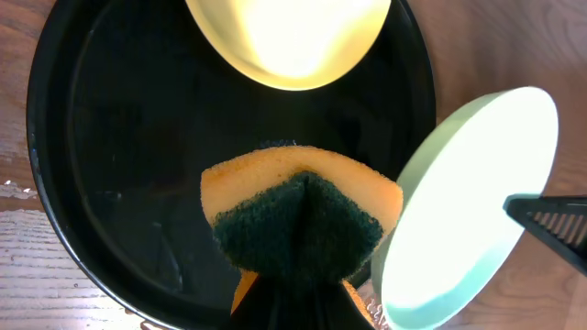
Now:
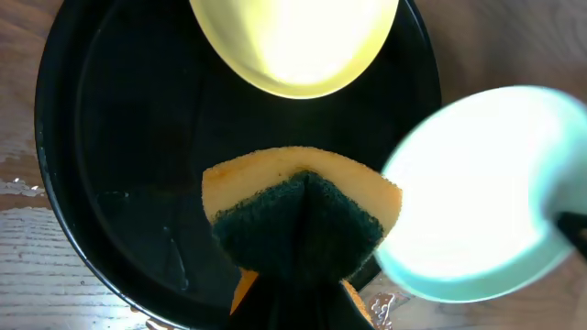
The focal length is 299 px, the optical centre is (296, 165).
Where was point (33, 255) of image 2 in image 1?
[25, 258]
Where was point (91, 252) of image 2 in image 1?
[84, 254]
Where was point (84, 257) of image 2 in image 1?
[77, 259]
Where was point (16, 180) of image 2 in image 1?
[8, 182]
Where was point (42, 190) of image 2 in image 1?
[34, 192]
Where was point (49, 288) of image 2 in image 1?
[42, 291]
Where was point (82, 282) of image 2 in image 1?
[75, 285]
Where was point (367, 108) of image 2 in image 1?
[362, 109]
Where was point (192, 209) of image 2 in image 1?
[186, 210]
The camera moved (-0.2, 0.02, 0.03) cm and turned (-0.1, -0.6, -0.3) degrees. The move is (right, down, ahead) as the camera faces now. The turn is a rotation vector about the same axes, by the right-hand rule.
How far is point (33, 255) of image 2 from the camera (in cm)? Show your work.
Match in image 1: (25, 258)
Lens distortion: small
Corrected for the turn = (25, 258) rotated by (0.1, 0.6, 0.3) degrees = (30, 255)
Shift in x = 30 - 33 = -3 px, too small to triangulate
Depth by eye ≈ 20.0 cm
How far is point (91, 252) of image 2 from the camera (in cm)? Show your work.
Match in image 1: (84, 254)
Lens distortion: small
Corrected for the turn = (84, 254) rotated by (0.1, 0.6, 0.3) degrees = (88, 252)
Shift in x = 88 - 91 = -3 px, too small to triangulate
Depth by eye ≈ 20.4 cm
